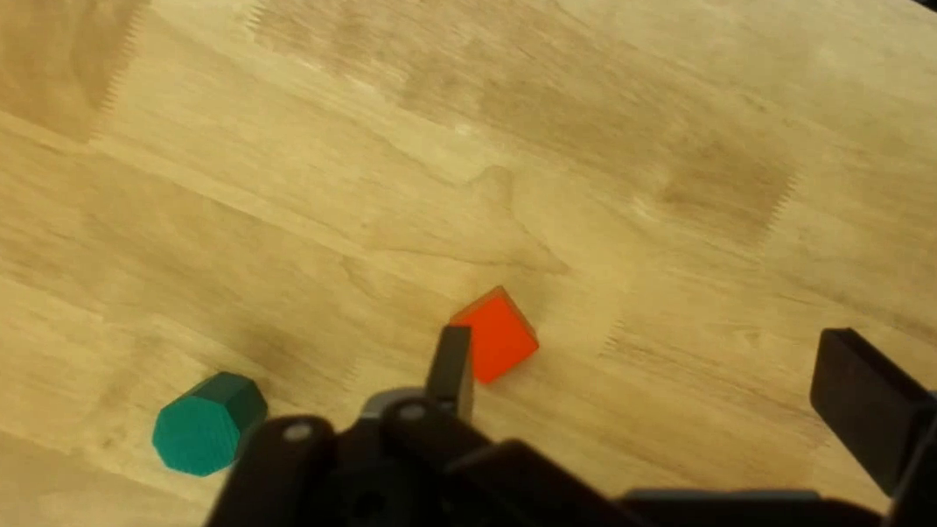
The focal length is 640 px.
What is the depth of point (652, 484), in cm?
34.3
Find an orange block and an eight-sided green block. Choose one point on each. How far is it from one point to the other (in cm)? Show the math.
Orange block: pixel (506, 342), depth ≈ 29.9 cm
Eight-sided green block: pixel (202, 425), depth ≈ 28.9 cm
Difference in the image plane ≈ 14.1 cm
Depth difference = 29.9 - 28.9 = 1.0 cm
Straight-line distance = sqrt(difference in the image plane^2 + depth difference^2) = sqrt(14.1^2 + 1.0^2) = 14.1 cm
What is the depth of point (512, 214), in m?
0.319
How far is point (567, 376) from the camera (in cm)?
33.2
